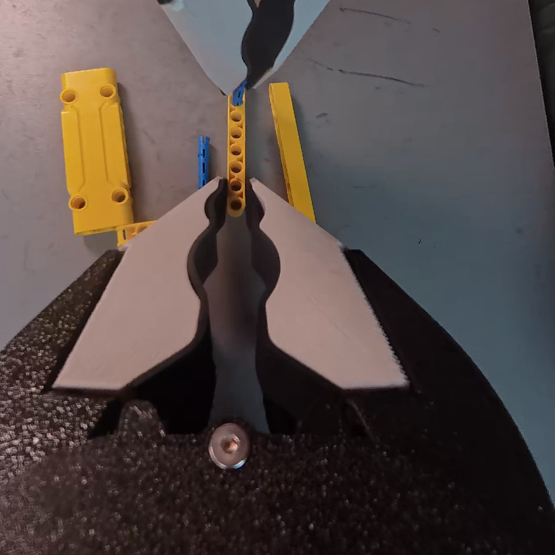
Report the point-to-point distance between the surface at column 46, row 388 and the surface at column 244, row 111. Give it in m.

0.129 meters

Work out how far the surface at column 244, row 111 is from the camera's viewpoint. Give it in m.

0.147 meters

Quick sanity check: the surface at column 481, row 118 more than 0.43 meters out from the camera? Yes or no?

no

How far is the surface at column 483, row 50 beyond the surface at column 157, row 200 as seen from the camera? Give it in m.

0.035 meters

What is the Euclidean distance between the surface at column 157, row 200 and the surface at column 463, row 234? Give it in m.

0.137 meters

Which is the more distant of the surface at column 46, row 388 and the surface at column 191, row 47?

the surface at column 191, row 47

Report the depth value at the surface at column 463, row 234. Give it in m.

0.170 meters

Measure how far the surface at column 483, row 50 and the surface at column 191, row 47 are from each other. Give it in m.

0.166 meters

